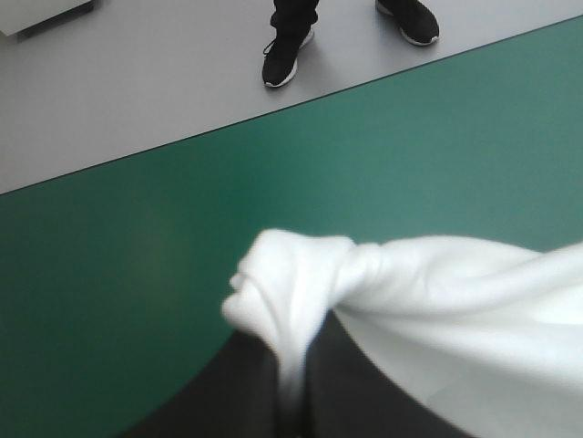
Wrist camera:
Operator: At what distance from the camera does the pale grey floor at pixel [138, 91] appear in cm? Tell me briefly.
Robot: It's 157.1 centimetres away.
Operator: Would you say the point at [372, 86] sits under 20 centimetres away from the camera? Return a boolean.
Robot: False
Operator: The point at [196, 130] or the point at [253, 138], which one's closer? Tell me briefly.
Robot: The point at [253, 138] sits closer.
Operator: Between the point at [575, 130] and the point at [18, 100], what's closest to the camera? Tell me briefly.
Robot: The point at [575, 130] is the nearer one.
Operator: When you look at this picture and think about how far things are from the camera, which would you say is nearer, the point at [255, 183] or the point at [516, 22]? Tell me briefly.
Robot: The point at [255, 183] is nearer the lens.
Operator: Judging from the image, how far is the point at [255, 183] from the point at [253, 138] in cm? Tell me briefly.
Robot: The distance is about 5.0 centimetres.
